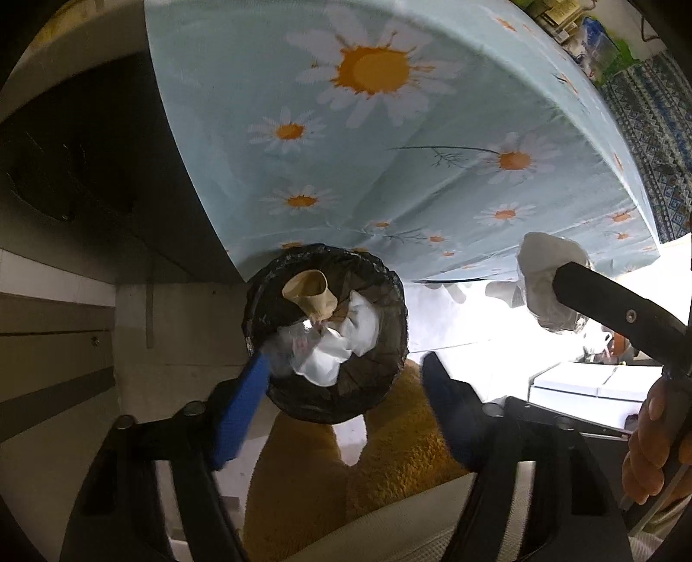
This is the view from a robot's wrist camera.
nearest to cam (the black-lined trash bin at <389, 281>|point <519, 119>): Point <519, 119>.
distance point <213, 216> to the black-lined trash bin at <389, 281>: 27cm.
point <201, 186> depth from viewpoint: 14cm.
